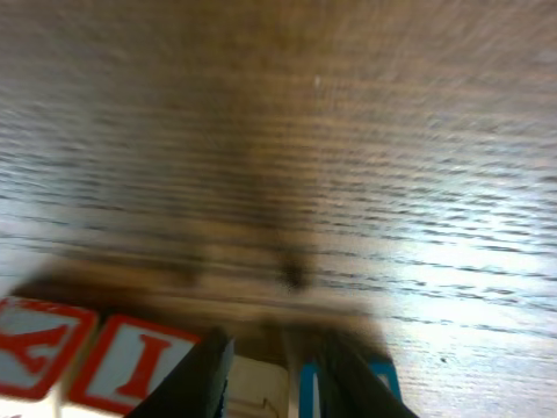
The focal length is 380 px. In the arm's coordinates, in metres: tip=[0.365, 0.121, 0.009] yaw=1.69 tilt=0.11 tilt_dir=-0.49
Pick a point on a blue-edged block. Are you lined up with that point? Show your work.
Blue-edged block: pixel (310, 396)
Going straight down, the gripper lands at: (274, 300)
Error right in the picture ≈ 0.012 m
Error up in the picture ≈ -0.026 m
Picture right, in the arm's axes = (cos(yaw), sin(yaw)) = (cos(1.69), sin(1.69)) = (-0.119, 0.993)
Picture up, in the arm's axes = (-sin(yaw), cos(yaw)) = (-0.993, -0.119)
Move = error right × picture right + error up × picture up = 0.012 × (-0.119, 0.993) + (-0.026) × (-0.993, -0.119) = (0.024, 0.015) m
Target = tip + move = (0.365, 0.121) + (0.024, 0.015) = (0.389, 0.136) m
Length of the move = √(0.024² + 0.015²) = 0.028 m
Lined up (within 0.02 m)? 0.028 ≥ 0.02, so no
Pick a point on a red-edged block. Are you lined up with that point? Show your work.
Red-edged block: pixel (139, 350)
Going straight down, the gripper lands at: (274, 300)
Error right in the picture ≈ -0.037 m
Error up in the picture ≈ -0.010 m
Picture right, in the arm's axes = (cos(yaw), sin(yaw)) = (cos(1.69), sin(1.69)) = (-0.119, 0.993)
Picture up, in the arm's axes = (-sin(yaw), cos(yaw)) = (-0.993, -0.119)
Move = error right × picture right + error up × picture up = -0.037 × (-0.119, 0.993) + (-0.010) × (-0.993, -0.119) = (0.014, -0.036) m
Target = tip + move = (0.365, 0.121) + (0.014, -0.036) = (0.379, 0.085) m
Length of the move = √(0.014² + (-0.036)²) = 0.039 m
Lined up (within 0.02 m)? 0.039 ≥ 0.02, so no
